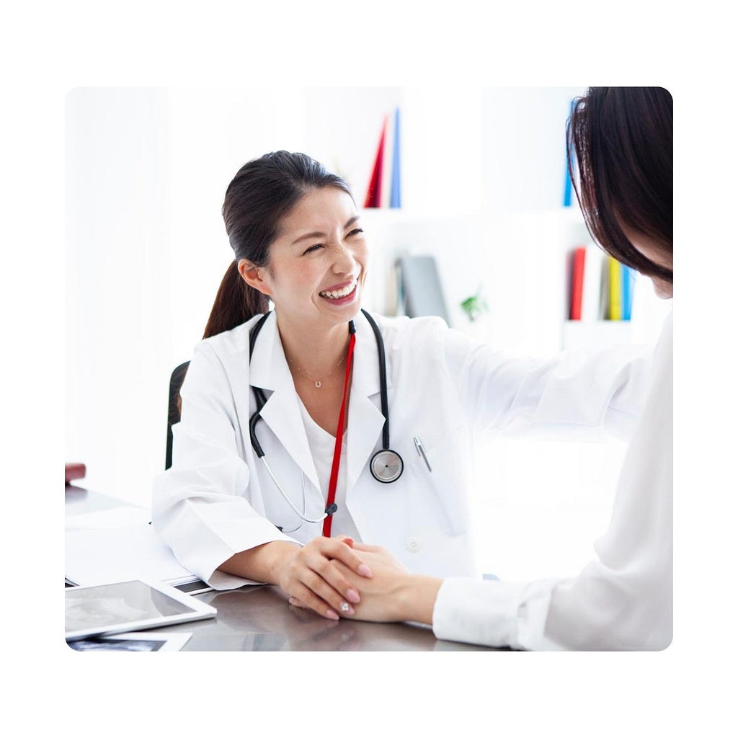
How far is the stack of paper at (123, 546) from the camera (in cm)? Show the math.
Edges: (65, 576), (197, 578)
Physical span ≈ 20.3 cm
Span in pixels = sqrt((197 - 65)^2 + (578 - 576)^2) = 132 px
Focal length ≈ 780 px
Distance from the camera = focal length * physical span / span in pixels = 780 * 20.3 / 132 = 120.0 cm
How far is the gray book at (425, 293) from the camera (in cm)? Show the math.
Edges: (398, 257), (448, 323)
Physical span ≈ 25.1 cm
Span in pixels = sqrt((448 - 398)^2 + (323 - 257)^2) = 83 px
Distance from the camera = focal length * physical span / span in pixels = 780 * 25.1 / 83 = 235.9 cm
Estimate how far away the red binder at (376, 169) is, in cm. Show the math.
Edges: (388, 119), (367, 209)
Physical span ≈ 26.6 cm
Span in pixels = sqrt((388 - 367)^2 + (209 - 119)^2) = 92 px
Distance from the camera = focal length * physical span / span in pixels = 780 * 26.6 / 92 = 225.5 cm
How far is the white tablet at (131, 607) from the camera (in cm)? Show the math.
Edges: (64, 630), (215, 609)
Physical span ≈ 18.2 cm
Span in pixels = sqrt((215 - 64)^2 + (630 - 609)^2) = 152 px
Distance from the camera = focal length * physical span / span in pixels = 780 * 18.2 / 152 = 93.4 cm
